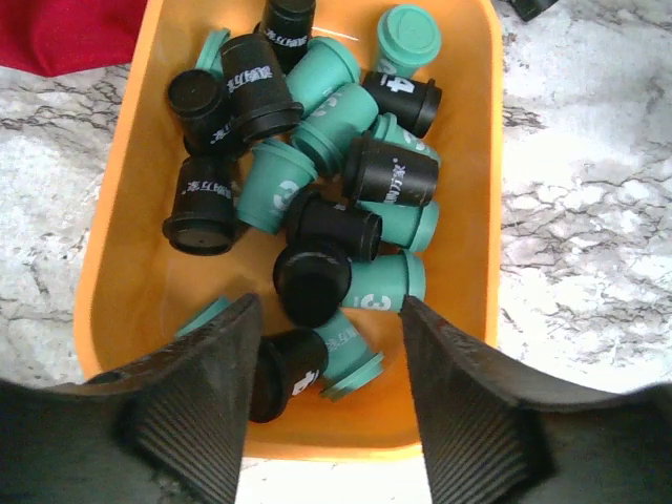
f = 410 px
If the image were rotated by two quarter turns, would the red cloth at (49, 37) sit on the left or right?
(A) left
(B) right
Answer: (B)
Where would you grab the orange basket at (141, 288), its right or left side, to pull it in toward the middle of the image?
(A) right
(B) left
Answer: (A)
